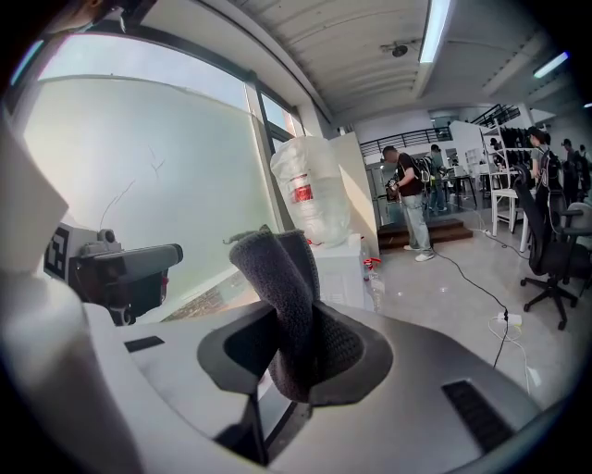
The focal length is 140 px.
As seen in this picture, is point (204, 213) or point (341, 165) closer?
point (204, 213)

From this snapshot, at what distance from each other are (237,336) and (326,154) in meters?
0.58

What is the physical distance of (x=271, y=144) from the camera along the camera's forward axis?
3.533ft

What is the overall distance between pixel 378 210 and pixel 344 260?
6.335ft

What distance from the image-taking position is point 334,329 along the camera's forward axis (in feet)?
0.25

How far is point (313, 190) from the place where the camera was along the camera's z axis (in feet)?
1.70

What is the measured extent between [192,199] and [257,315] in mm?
789

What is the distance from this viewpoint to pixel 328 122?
2433 millimetres

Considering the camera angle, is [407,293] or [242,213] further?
[407,293]

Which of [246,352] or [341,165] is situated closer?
[246,352]

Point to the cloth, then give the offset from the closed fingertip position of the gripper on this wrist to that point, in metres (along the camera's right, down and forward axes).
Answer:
(277, 277), offset (-0.005, -0.026, -0.022)

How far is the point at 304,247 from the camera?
4.02 inches

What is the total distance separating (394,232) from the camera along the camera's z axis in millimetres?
2357

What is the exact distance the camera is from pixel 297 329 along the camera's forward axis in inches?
3.50

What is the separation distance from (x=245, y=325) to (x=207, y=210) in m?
0.81

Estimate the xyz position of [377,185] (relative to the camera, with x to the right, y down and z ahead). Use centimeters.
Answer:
(122.9, -73.1, 191.2)

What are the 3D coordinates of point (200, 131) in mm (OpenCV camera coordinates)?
(-599, -625, 646)

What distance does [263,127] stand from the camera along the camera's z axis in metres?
1.03
